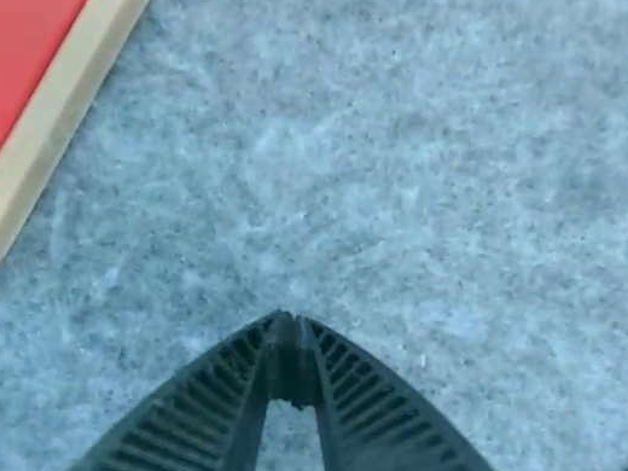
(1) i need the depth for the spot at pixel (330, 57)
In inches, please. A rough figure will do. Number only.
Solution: 6
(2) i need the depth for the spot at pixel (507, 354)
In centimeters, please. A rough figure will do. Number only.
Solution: 13
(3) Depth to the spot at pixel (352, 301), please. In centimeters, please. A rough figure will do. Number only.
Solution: 14
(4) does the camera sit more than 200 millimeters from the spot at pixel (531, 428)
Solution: No
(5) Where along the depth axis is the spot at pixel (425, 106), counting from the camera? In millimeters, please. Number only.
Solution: 142
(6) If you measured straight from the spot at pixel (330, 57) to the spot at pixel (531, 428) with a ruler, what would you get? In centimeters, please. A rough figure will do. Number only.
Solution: 11
